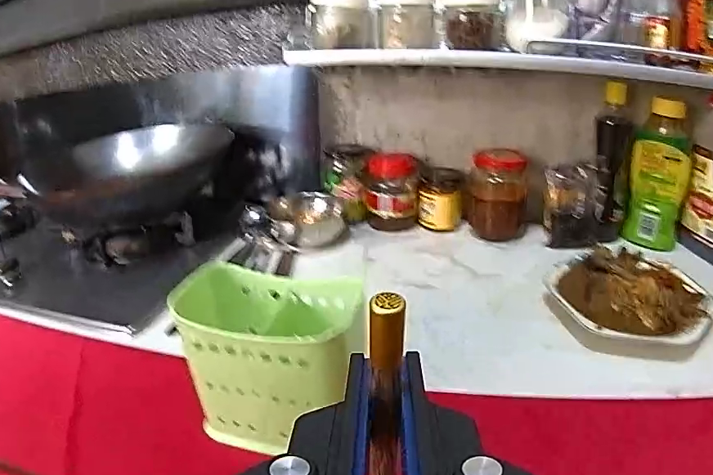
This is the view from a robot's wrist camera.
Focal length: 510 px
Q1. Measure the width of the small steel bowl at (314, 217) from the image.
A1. The small steel bowl at (314, 217): about 3.7 inches.

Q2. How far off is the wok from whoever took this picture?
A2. Estimated at 23.0 inches.

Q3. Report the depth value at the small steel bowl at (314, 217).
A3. It's about 29.7 inches away.

